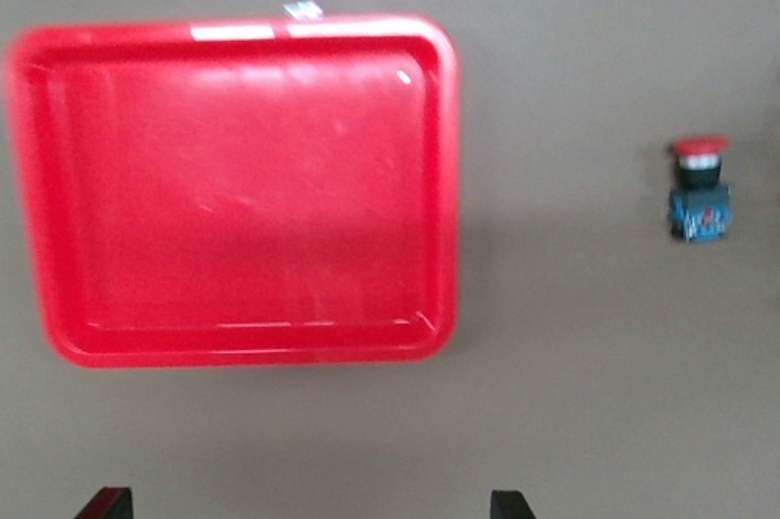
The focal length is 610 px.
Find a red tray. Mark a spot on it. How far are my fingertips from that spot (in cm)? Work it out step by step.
Where the fingertips would meet: at (313, 503), depth: about 16.4 cm
Red tray: at (241, 185), depth: about 48.5 cm
Forward = object depth - fingertip depth = 48.5 - 16.4 = 32.1 cm
Right of the fingertips: about -7.8 cm
Down from the fingertips: about -13.3 cm
Straight-line distance = sqrt(forward^2 + right^2 + down^2) = sqrt(32.1^2 + (-7.8)^2 + (-13.3)^2) = 35.6 cm
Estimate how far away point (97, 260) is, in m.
0.50
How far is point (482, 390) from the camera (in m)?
0.53
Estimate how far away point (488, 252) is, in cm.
50.1
